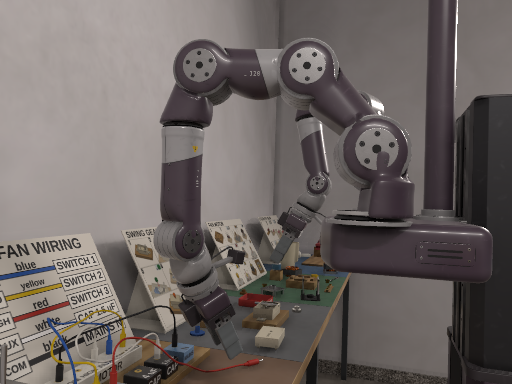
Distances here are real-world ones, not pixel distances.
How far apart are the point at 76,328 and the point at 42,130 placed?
454 millimetres

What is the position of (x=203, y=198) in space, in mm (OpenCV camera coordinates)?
(-231, 29, 1798)

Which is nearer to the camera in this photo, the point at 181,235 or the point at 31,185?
the point at 181,235

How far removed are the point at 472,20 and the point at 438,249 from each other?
101.14 inches

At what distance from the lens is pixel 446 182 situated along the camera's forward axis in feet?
2.468

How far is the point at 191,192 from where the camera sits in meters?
0.640

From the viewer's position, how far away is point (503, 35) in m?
2.521

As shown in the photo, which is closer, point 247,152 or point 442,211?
point 442,211

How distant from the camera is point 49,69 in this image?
3.151ft

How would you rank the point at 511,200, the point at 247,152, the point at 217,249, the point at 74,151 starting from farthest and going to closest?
the point at 247,152 > the point at 217,249 > the point at 74,151 > the point at 511,200

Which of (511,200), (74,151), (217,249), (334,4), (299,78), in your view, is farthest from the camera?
(334,4)

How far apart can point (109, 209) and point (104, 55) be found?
1.430ft

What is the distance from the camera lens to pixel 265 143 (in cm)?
270.4

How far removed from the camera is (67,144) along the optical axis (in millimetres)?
1021

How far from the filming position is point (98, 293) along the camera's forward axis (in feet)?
3.078

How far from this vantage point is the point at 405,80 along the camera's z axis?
8.809 ft

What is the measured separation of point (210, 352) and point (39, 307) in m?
0.387

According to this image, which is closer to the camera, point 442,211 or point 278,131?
point 442,211

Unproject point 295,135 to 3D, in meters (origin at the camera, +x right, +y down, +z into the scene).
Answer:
(0.280, -0.401, 2.895)

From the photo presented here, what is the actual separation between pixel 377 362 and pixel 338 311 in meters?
0.402

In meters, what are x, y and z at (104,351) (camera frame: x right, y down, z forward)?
(-0.323, 0.340, 0.869)

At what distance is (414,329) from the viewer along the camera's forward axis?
8.609ft

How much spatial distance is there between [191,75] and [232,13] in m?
1.627
